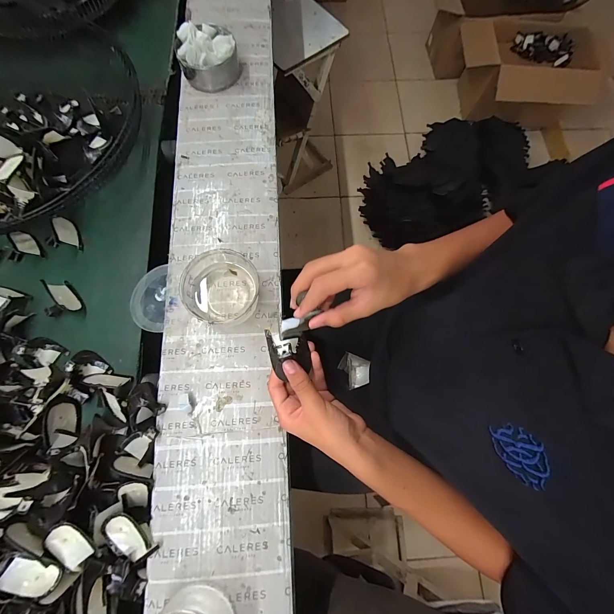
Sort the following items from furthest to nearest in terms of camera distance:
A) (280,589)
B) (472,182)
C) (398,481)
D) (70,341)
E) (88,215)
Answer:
1. (472,182)
2. (88,215)
3. (70,341)
4. (280,589)
5. (398,481)

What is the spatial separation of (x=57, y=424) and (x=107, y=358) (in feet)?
0.36

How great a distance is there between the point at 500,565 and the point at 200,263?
1.722 ft

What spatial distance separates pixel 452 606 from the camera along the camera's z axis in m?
0.61

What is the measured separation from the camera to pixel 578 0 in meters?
1.56

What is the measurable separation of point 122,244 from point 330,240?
1.07 metres

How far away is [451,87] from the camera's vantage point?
6.035 ft

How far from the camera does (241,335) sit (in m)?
0.49

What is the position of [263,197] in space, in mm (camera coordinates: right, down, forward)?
(-83, -208, 560)

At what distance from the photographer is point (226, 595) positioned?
395 millimetres

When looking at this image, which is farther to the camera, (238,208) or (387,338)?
(238,208)

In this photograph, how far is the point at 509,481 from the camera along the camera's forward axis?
0.747 ft

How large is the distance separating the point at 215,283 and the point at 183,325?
8.7 centimetres

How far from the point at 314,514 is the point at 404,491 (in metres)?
1.02

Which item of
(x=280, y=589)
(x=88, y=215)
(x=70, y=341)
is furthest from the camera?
(x=88, y=215)

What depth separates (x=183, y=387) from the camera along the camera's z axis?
464mm

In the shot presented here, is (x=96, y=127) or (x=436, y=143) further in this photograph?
(x=436, y=143)

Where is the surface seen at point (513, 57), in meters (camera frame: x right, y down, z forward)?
(1.107, -1.337, 1.578)

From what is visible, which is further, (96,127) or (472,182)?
(472,182)

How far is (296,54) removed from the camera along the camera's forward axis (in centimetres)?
101.5

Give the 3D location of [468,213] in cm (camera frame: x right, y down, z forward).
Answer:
(76.6, -44.6, 139.7)

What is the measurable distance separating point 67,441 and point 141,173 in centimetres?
50.0

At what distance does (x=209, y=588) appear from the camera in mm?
393
